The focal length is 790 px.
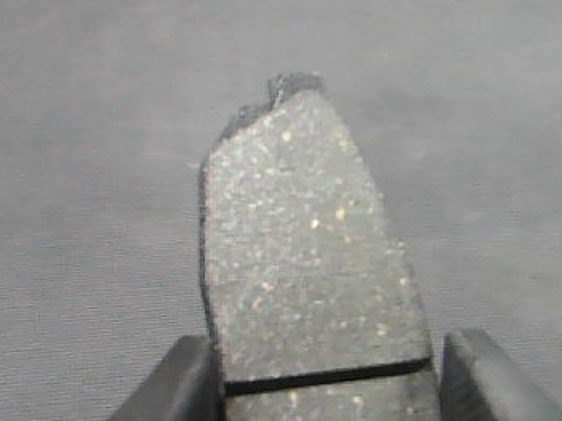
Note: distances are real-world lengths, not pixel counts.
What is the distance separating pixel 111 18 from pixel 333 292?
1.875 ft

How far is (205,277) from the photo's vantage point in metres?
0.13

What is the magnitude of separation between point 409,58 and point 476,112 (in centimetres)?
7.8

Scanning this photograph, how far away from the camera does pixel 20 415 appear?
1.368ft

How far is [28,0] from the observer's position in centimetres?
66.4

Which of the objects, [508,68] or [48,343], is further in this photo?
[508,68]

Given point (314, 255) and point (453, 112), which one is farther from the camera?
point (453, 112)

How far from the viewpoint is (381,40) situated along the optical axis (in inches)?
25.03

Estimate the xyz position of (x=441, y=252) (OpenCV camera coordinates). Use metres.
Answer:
(0.100, 0.026, 0.490)

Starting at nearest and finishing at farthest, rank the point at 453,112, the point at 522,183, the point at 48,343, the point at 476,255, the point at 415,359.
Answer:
1. the point at 415,359
2. the point at 48,343
3. the point at 476,255
4. the point at 522,183
5. the point at 453,112

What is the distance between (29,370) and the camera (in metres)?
0.43

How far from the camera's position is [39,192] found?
1.700ft

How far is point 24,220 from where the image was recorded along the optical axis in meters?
0.50

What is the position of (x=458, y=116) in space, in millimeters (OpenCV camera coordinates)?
(131, -70, 575)

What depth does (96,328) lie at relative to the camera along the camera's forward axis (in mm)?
451

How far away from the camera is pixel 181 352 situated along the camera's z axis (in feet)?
0.38

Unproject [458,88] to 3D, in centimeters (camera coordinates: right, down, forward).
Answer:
(13.6, -9.3, 59.7)

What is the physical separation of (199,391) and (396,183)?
429mm

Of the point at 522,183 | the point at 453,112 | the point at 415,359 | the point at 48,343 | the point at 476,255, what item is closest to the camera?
the point at 415,359

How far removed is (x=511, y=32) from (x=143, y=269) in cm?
36.9

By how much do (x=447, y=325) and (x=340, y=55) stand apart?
0.856ft
